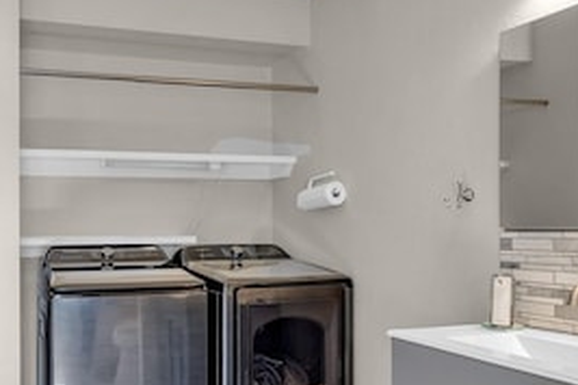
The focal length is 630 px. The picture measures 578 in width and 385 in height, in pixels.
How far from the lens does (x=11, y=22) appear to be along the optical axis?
2.64m

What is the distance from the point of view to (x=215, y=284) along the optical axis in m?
3.00

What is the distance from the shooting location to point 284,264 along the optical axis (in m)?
3.46

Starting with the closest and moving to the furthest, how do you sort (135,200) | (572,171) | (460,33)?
(572,171), (460,33), (135,200)

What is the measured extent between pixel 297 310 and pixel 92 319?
1007mm

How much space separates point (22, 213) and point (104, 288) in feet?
3.37

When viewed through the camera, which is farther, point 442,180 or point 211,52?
point 211,52

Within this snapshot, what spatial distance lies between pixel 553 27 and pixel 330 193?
121cm

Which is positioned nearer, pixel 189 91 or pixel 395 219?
pixel 395 219

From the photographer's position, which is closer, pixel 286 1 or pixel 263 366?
pixel 263 366

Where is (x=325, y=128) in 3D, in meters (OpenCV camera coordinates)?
(0.16, -0.33, 3.54)

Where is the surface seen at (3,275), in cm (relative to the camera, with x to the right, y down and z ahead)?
(-122, 35, 249)

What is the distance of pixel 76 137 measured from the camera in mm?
3513

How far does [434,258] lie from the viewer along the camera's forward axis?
2.77 m

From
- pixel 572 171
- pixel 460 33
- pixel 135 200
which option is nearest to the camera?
pixel 572 171

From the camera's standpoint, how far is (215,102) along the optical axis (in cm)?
394

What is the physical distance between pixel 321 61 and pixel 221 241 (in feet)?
3.82

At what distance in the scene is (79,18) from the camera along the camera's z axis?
3.18 meters

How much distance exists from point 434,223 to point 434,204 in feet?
0.26

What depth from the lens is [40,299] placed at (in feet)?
10.0

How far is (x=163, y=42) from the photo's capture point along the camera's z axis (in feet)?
11.6

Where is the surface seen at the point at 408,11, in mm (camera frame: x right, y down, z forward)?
(476, -767, 3024)

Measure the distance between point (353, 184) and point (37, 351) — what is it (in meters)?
1.89
